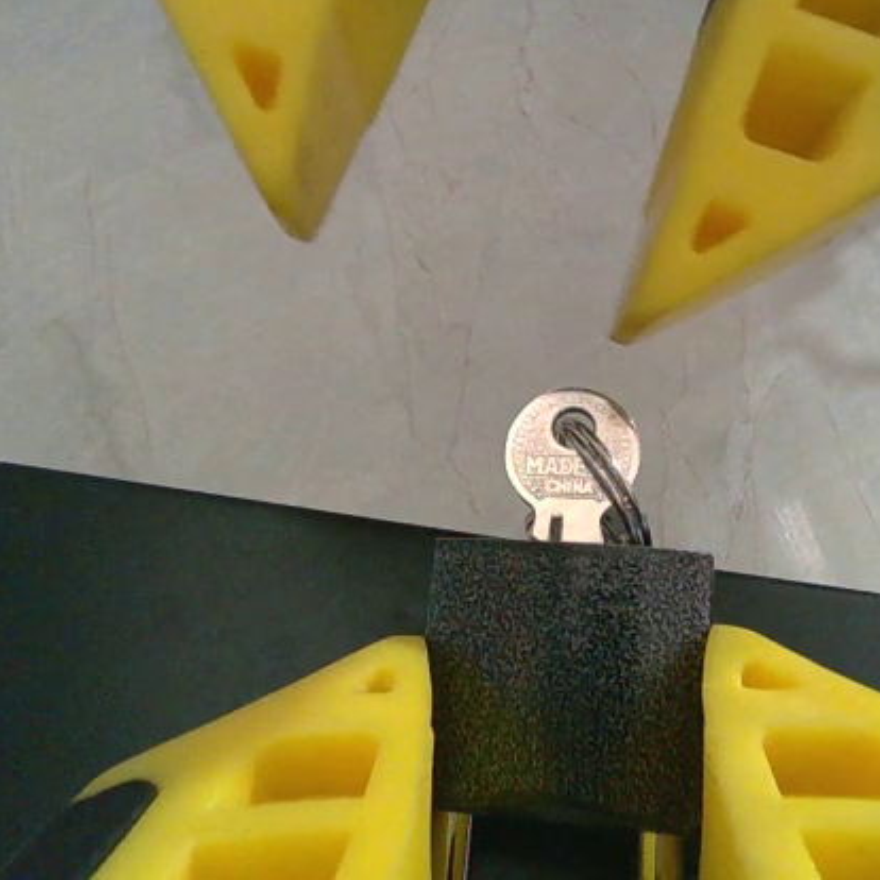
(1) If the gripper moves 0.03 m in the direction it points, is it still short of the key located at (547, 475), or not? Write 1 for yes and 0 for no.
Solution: 0
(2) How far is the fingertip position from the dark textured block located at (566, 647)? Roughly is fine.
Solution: 1 cm.
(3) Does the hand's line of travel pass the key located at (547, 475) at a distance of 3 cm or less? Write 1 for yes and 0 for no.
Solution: 1
